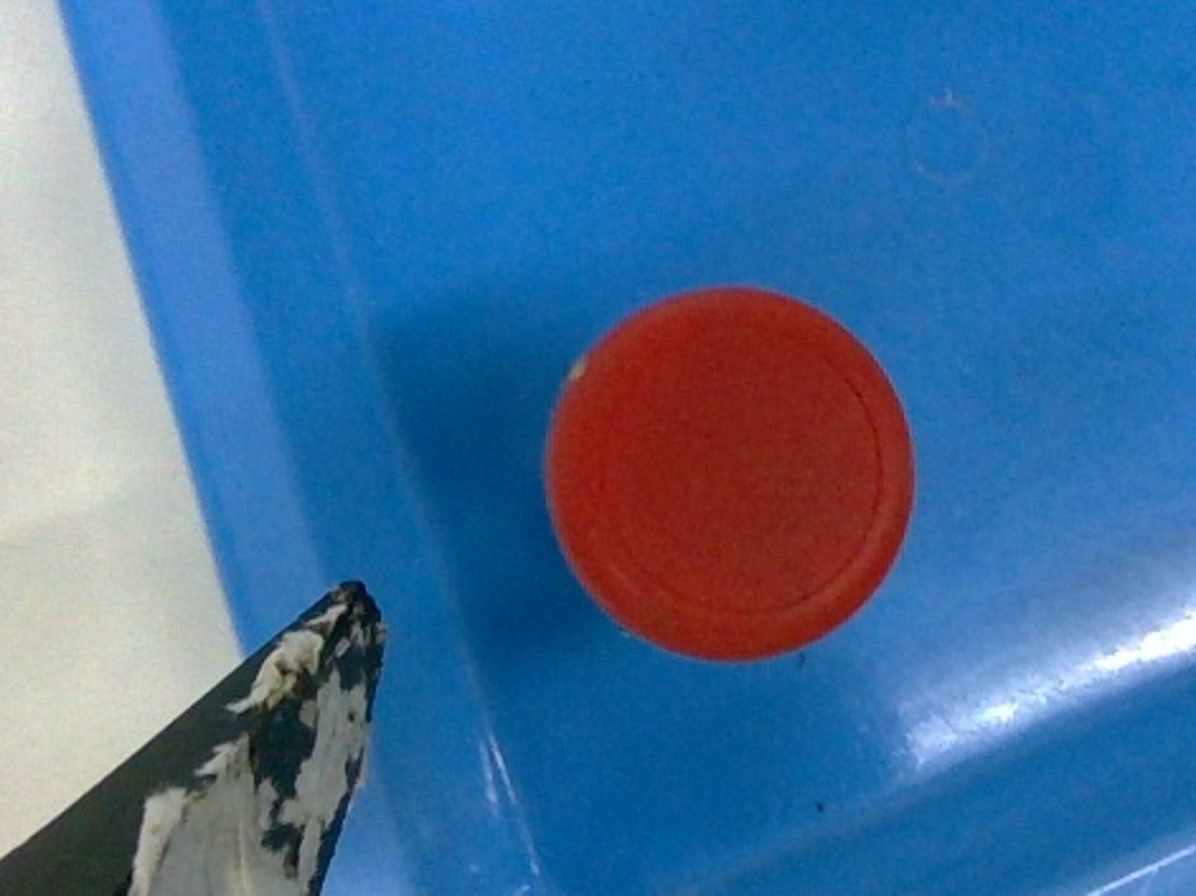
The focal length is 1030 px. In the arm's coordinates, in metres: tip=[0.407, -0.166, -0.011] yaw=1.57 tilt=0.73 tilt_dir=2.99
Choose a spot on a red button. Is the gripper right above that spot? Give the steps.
Red button: at (727, 473)
Where the gripper would land: (804, 616)
Error right in the picture ≈ -0.007 m
Error up in the picture ≈ 0.014 m
Picture right, in the arm's axes = (cos(yaw), sin(yaw)) = (cos(1.57), sin(1.57)) = (0.001, 1.000)
Picture up, in the arm's axes = (-sin(yaw), cos(yaw)) = (-1.000, 0.001)
Move = error right · picture right + error up · picture up = -0.007 · (0.001, 1.000) + 0.014 · (-1.000, 0.001) = (-0.014, -0.007) m
Target = tip + move = (0.407, -0.166) + (-0.014, -0.007) = (0.393, -0.173) m
Distance to move = √((-0.014)² + (-0.007)²) = 0.016 m
Lined up (within 0.02 m)? 0.016 < 0.02, so yes
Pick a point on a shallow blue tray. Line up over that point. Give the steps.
Shallow blue tray: at (1159, 206)
Where the gripper would land: (804, 616)
Error right in the picture ≈ 0.090 m
Error up in the picture ≈ 0.073 m
Picture right, in the arm's axes = (cos(yaw), sin(yaw)) = (cos(1.57), sin(1.57)) = (0.001, 1.000)
Picture up, in the arm's axes = (-sin(yaw), cos(yaw)) = (-1.000, 0.001)
Move = error right · picture right + error up · picture up = 0.090 · (0.001, 1.000) + 0.073 · (-1.000, 0.001) = (-0.073, 0.090) m
Target = tip + move = (0.407, -0.166) + (-0.073, 0.090) = (0.334, -0.076) m
Distance to move = √((-0.073)² + 0.090²) = 0.116 m
Lined up to begin with (within 0.02 m)? 0.116 ≥ 0.02, so no
